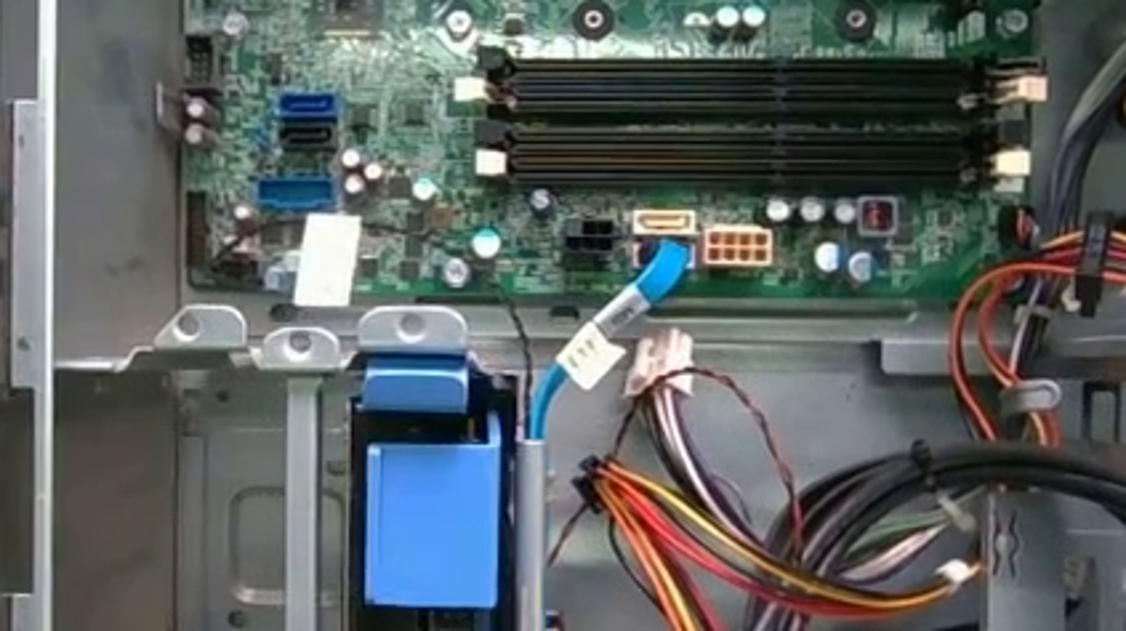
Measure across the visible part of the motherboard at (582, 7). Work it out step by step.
Real size ≈ 24.3 cm
Edge pixels: (187, 7), (1034, 7)
Apparent size = 1034 - 187 = 847 px
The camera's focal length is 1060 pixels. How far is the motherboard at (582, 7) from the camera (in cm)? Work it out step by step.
Depth = focal length * real size / apparent size = 1060 * 24.3 / 847 = 30.4 cm
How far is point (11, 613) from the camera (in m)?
0.162
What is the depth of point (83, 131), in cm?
24.2
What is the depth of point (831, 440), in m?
0.311
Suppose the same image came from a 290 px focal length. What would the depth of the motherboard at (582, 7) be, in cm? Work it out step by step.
Depth = focal length * real size / apparent size = 290 * 24.3 / 847 = 8.3 cm
